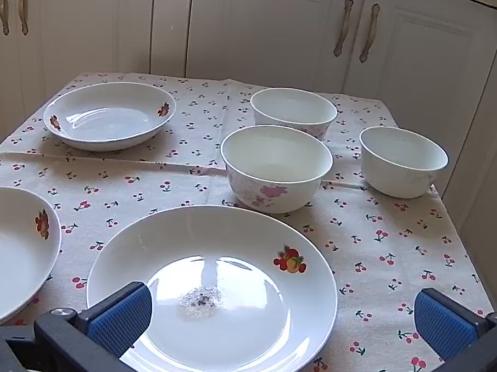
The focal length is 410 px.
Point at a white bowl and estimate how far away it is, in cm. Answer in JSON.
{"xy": [275, 165], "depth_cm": 45.0}
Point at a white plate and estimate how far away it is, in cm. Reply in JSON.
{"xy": [238, 319], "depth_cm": 29.1}
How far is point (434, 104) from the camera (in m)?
0.99
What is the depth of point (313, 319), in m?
0.28
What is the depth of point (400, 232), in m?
0.41
